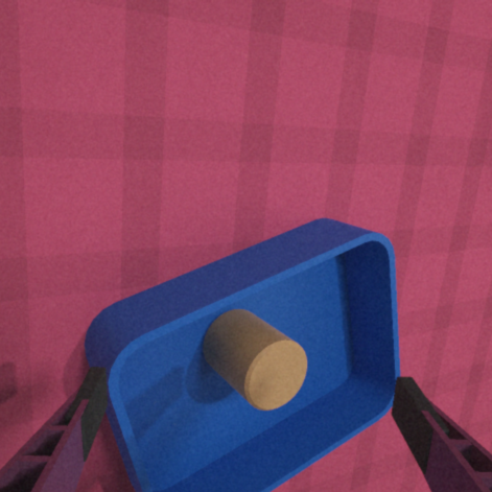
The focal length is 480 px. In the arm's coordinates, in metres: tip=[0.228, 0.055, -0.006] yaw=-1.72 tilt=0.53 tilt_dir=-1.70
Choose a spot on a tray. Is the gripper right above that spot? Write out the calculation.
Tray: pixel (208, 415)
Going straight down, the gripper lands at: (179, 326)
Gap right in the picture ~ 0.031 m
Gap up in the picture ~ -0.069 m
Picture right, in the arm's axes = (cos(yaw), sin(yaw)) = (cos(-1.72), sin(-1.72)) = (-0.149, -0.989)
Picture up, in the arm's axes = (-sin(yaw), cos(yaw)) = (0.989, -0.149)
Move = gap right * picture right + gap up * picture up = 0.031 * (-0.149, -0.989) + (-0.069) * (0.989, -0.149) = (-0.073, -0.020) m
Goal = tip + move = (0.228, 0.055) + (-0.073, -0.020) = (0.155, 0.035) m
Distance to move = sqrt((-0.073)**2 + (-0.020)**2) = 0.076 m
Lined up (within 0.02 m)? 0.076 >= 0.02, so no
